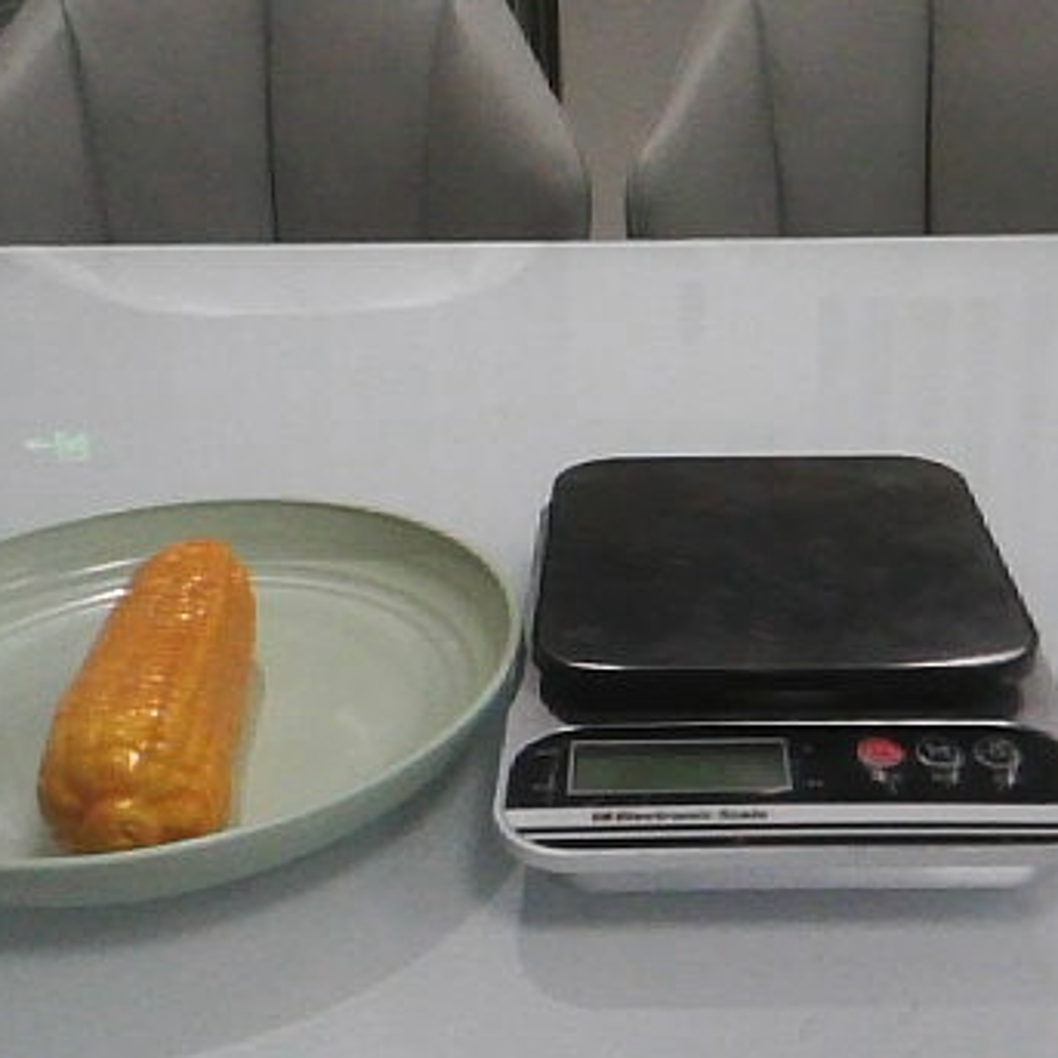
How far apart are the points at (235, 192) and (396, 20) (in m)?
0.186
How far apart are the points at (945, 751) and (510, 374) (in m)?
0.409
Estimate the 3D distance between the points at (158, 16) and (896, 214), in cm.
60.2
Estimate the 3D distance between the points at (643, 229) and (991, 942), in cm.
83.5
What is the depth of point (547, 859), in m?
0.346
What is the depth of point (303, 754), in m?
0.413
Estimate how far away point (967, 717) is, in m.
0.395
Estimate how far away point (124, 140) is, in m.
1.171
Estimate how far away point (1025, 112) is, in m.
1.197
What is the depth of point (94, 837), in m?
0.344
